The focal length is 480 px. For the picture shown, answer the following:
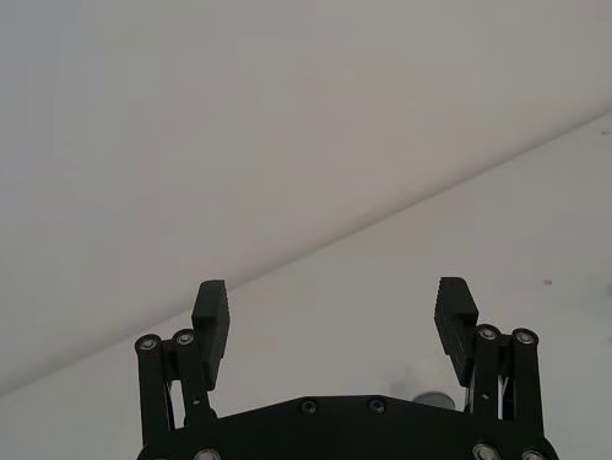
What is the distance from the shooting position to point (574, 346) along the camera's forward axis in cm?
30.6

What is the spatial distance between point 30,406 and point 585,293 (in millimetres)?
435

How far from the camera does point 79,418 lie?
355 millimetres

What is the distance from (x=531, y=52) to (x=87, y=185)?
1.544 feet

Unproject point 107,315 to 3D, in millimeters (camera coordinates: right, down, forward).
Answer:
(-179, 77, 435)

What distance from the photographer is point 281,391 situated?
327mm

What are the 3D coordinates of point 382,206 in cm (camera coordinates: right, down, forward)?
(8.2, -2.5, 52.2)

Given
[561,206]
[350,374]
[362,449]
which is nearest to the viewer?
[362,449]

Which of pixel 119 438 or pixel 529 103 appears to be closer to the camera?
pixel 119 438

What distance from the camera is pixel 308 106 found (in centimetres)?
43.9

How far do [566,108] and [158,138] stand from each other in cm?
48.8

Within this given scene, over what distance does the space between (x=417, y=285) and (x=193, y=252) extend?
0.204 m

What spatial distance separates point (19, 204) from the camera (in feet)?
1.210

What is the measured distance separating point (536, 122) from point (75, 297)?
1.753ft

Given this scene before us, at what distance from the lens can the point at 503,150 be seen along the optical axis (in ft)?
1.859

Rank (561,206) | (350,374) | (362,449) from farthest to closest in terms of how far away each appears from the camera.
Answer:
1. (561,206)
2. (350,374)
3. (362,449)

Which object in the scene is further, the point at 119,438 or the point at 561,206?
the point at 561,206

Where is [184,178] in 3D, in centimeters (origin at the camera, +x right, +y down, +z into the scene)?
(-10.4, -4.4, 41.6)

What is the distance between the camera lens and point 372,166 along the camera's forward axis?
49.6 centimetres

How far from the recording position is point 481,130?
53.7cm

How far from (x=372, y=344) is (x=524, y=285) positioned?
0.429 ft

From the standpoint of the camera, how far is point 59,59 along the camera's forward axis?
344 millimetres

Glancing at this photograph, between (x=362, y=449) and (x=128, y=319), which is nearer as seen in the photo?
(x=362, y=449)
